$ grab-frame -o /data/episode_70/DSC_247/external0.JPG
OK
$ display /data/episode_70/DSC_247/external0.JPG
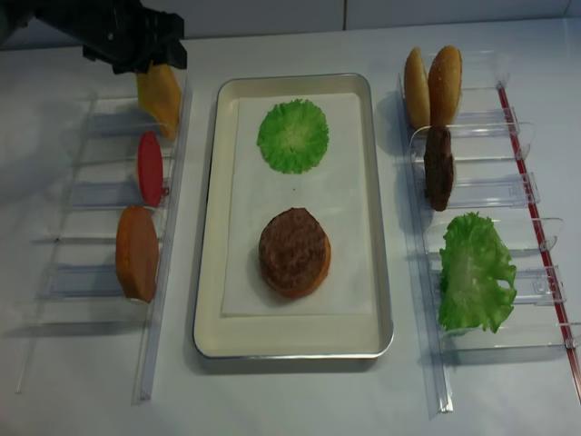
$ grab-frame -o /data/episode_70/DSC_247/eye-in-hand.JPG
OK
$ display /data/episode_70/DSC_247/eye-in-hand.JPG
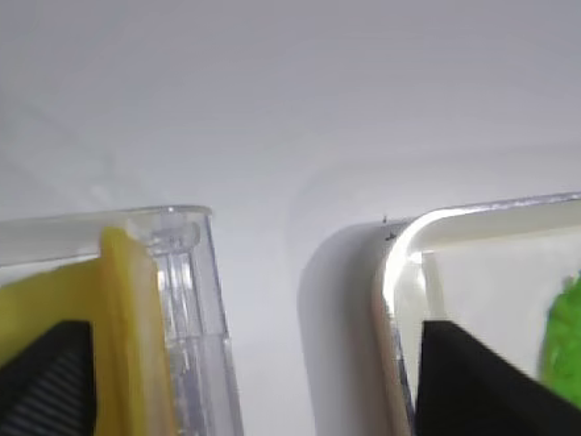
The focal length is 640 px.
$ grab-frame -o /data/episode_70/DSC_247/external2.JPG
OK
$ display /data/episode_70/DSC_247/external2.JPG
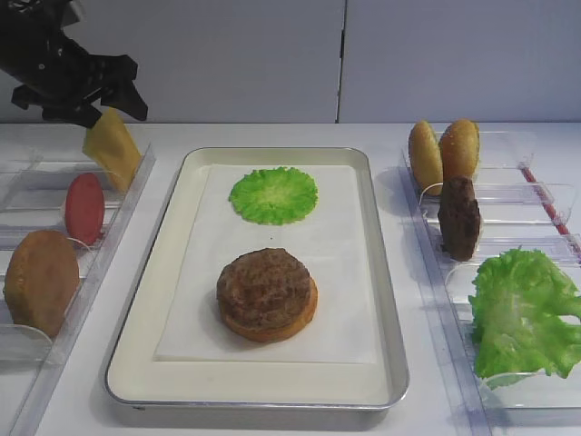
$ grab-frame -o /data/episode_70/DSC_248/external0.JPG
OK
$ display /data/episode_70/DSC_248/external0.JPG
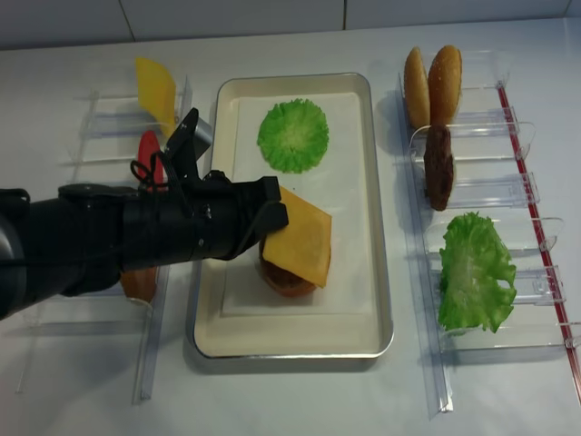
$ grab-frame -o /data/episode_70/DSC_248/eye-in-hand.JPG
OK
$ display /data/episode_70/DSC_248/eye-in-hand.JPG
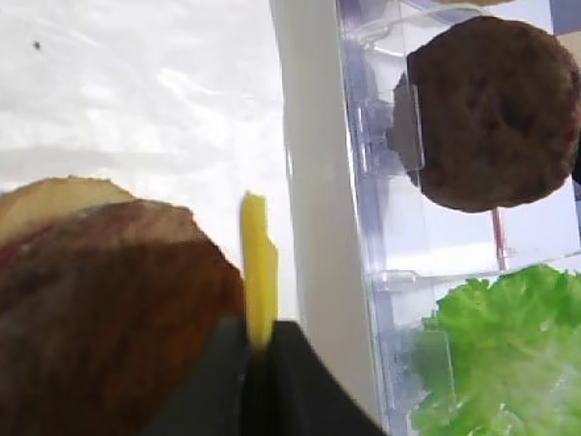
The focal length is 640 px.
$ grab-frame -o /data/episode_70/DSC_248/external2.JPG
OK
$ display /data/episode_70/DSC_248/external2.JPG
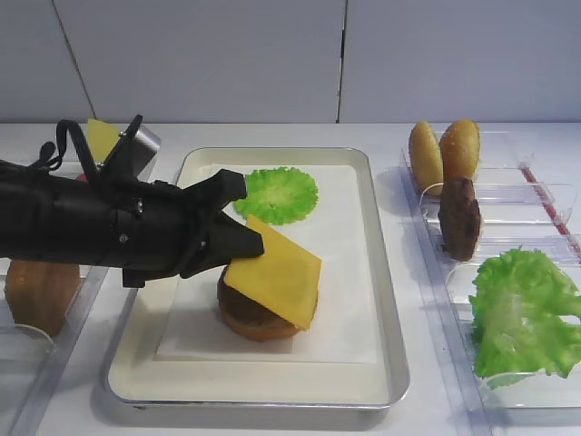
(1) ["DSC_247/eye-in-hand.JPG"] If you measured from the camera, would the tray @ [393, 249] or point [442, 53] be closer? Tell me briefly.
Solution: Closer: the tray @ [393, 249]
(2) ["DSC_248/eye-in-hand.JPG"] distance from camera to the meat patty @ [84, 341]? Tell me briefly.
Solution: Depth: 132 mm.
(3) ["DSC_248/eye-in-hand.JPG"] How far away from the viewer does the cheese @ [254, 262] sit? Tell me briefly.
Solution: Somewhere near 121 mm.
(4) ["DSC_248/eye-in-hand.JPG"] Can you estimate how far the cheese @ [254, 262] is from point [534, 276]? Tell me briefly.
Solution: 221 mm or so.
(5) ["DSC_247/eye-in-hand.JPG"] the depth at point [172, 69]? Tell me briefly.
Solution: I'd estimate 220 mm.
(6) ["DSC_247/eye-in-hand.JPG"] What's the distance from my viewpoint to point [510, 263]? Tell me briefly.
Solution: Approximately 251 mm.
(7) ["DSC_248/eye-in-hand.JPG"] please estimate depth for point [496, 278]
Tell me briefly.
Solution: It's about 310 mm away.
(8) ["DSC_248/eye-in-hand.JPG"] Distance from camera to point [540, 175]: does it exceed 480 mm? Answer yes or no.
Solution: No.
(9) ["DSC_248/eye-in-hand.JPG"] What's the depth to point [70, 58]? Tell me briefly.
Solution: Roughly 185 mm from the viewpoint.
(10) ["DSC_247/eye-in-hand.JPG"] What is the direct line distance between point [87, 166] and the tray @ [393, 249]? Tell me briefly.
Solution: They're about 102 mm apart.
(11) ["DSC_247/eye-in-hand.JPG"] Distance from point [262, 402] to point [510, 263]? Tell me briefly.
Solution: It comes to 110 mm.
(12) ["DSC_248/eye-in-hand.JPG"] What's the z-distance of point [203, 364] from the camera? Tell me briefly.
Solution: About 97 mm from the camera.
